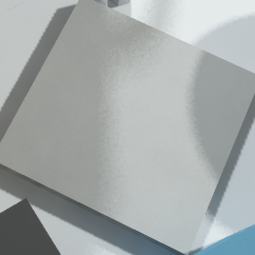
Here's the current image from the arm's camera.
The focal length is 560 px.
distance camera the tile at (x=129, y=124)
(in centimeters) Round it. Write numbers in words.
Twenty-two centimetres

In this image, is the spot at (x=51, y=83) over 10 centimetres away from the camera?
Yes

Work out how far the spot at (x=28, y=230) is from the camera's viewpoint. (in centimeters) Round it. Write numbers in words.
Fifteen centimetres

